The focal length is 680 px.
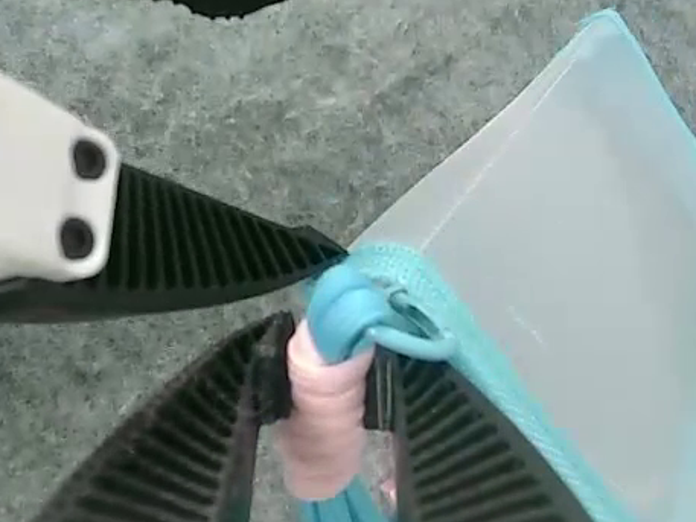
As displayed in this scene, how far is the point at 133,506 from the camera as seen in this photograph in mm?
86

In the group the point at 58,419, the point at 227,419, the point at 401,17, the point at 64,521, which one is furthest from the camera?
the point at 401,17

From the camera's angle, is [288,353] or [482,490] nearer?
[482,490]

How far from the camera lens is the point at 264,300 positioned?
25.9 cm

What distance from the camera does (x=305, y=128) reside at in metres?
0.271

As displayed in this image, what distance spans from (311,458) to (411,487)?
3.7 cm

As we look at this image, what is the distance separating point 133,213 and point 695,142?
0.954 feet

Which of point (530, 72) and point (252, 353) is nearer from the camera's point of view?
point (252, 353)

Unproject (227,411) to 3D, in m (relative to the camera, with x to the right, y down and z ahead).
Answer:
(-0.018, 0.022, 0.104)

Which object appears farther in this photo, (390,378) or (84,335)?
(84,335)

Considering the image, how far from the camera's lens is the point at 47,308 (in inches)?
3.59

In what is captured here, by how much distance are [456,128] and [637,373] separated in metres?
0.123

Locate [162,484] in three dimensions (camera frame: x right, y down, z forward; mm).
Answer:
(-23, 28, 89)

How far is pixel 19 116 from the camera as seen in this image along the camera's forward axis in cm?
8.1

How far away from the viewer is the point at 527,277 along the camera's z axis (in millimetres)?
266

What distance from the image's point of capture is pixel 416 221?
273 millimetres

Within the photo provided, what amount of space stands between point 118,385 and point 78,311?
0.536ft

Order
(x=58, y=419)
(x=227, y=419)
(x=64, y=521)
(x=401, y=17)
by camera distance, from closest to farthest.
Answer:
(x=64, y=521) < (x=227, y=419) < (x=58, y=419) < (x=401, y=17)

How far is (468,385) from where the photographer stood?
0.361 feet

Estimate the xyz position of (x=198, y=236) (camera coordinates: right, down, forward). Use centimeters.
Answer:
(-2.4, -0.4, 11.0)

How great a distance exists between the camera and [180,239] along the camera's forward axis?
108 millimetres

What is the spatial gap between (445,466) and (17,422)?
194 mm
